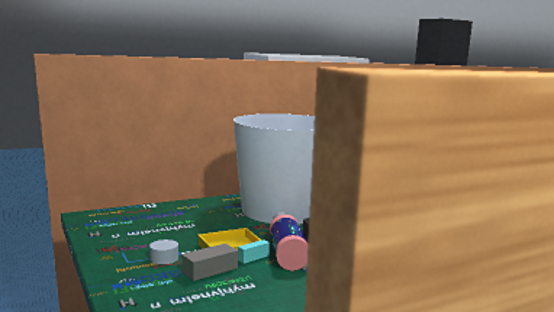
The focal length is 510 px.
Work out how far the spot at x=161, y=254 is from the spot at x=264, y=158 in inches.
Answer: 10.8 inches
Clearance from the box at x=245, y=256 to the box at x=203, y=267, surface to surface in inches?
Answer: 0.7 inches
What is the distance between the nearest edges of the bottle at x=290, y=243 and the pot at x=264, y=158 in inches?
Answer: 1.6 inches
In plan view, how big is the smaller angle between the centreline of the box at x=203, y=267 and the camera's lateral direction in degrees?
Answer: 38 degrees
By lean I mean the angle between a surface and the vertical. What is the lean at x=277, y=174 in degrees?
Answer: 6 degrees
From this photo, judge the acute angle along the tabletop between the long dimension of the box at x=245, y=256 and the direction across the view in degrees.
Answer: 40 degrees
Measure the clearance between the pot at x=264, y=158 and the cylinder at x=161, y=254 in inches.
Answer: 8.5 inches
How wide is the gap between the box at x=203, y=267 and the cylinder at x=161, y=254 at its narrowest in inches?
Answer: 1.6 inches
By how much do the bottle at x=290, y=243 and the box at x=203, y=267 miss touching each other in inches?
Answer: 2.3 inches
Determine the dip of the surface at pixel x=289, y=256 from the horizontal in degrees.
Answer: 90 degrees
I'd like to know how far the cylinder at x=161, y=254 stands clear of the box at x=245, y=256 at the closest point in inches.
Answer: 3.8 inches
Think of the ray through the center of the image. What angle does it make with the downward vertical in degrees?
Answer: 78 degrees
